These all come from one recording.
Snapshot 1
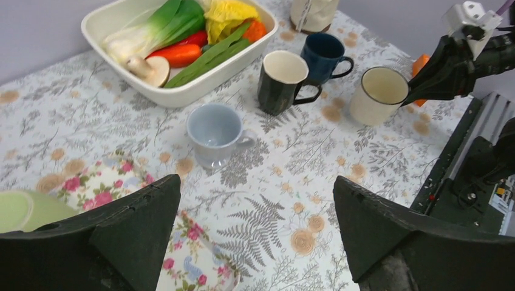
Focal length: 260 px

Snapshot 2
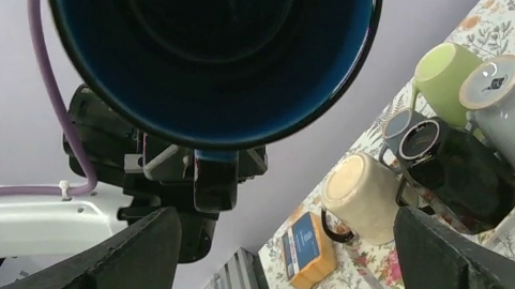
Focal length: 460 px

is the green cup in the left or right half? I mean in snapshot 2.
right
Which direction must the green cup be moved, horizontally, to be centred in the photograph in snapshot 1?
right
